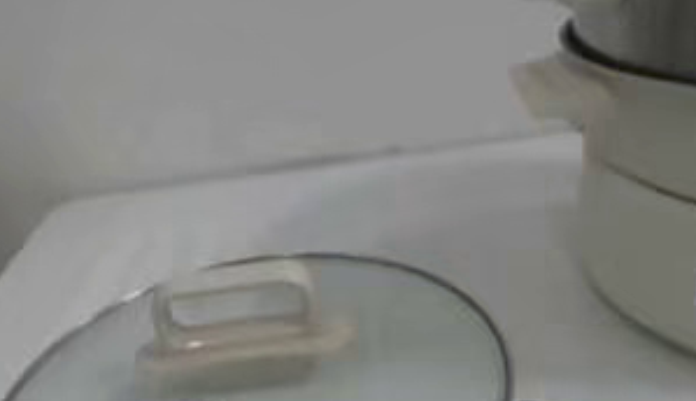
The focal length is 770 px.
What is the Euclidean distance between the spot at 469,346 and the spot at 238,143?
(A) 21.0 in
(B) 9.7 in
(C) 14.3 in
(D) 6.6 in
C
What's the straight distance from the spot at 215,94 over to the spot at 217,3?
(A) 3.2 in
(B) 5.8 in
A
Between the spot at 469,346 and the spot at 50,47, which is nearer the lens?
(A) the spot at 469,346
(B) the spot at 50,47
A
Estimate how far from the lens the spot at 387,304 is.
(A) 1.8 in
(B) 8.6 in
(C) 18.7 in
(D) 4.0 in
C
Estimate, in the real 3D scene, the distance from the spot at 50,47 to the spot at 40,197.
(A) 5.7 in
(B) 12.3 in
A
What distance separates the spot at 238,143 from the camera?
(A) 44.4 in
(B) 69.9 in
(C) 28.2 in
C
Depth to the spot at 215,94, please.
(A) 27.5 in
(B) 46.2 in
A
